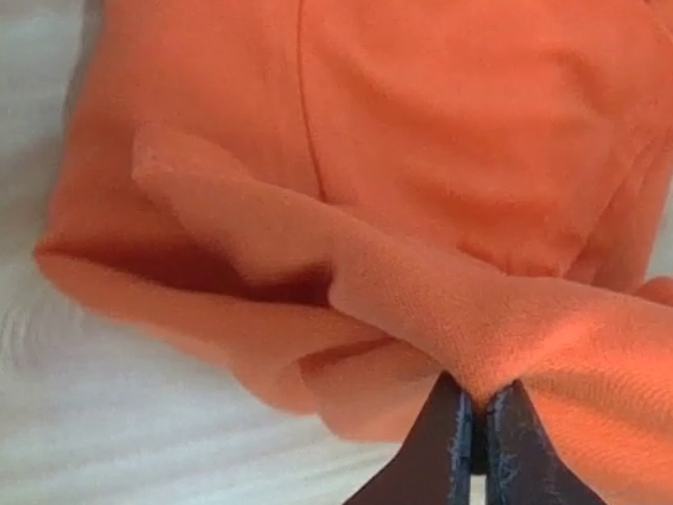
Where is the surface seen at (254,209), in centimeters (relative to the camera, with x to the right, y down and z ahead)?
(-1.8, -1.0, 25.5)

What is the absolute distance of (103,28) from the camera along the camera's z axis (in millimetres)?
308

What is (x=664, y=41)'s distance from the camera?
0.384m

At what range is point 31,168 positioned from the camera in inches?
11.93

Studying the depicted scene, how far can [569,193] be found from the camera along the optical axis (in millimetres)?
380

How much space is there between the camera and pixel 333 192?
1.101 feet

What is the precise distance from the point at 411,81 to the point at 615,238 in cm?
10.8

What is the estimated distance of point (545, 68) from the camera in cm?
36.7

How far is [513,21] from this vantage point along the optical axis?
1.179 feet

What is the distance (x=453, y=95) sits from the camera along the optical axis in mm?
352

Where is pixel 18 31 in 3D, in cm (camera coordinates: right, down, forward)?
(-8.5, -6.0, 30.0)

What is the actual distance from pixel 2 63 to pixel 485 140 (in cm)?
15.6

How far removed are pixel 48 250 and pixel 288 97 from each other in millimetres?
86

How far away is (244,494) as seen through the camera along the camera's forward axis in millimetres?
337

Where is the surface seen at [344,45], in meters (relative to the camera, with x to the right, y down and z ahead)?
(0.004, -0.065, 0.335)
